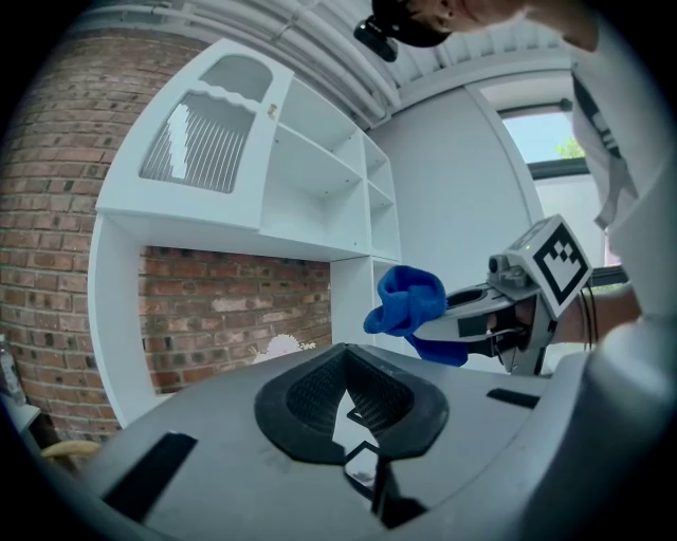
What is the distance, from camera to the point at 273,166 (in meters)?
0.485

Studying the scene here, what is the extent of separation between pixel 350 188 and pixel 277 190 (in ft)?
0.981

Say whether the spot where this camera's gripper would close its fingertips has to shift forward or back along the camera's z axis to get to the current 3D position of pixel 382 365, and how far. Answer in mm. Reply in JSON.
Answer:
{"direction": "back", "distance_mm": 35}

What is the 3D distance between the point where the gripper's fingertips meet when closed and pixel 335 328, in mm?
619

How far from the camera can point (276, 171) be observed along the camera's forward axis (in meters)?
0.516

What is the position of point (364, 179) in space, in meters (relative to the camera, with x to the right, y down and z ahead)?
(0.094, -0.366, 0.603)

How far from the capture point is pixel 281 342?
267 mm

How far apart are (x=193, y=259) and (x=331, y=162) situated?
56.5cm

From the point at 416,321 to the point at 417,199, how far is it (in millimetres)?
1176

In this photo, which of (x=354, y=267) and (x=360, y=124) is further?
(x=360, y=124)

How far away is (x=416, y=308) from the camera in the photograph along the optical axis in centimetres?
12.7

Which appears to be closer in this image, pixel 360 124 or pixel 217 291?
pixel 217 291

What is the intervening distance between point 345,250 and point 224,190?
1.147 ft

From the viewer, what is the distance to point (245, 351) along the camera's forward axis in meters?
0.498

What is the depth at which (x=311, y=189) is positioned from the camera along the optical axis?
0.661 meters

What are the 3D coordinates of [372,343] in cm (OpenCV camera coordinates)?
(11.6, 28.3, 55.3)

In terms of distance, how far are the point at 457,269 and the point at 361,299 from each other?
70.3cm

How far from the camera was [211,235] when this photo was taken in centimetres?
27.1

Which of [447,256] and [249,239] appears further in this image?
[447,256]

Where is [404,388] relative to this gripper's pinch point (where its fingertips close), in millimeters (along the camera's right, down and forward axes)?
(19, -1, -54)

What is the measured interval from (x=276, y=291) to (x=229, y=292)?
184 millimetres

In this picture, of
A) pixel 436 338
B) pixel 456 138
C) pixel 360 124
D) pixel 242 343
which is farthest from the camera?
pixel 360 124

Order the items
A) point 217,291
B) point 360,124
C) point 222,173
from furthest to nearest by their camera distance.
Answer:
1. point 360,124
2. point 217,291
3. point 222,173

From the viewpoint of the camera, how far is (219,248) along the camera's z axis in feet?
1.284

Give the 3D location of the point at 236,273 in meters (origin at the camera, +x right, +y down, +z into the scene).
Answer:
(-0.373, 0.019, 0.507)

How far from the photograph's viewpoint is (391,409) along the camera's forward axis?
0.201 feet

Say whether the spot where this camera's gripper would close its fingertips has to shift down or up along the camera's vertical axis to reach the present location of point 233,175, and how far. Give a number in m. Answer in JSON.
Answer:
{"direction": "up", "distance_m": 0.227}
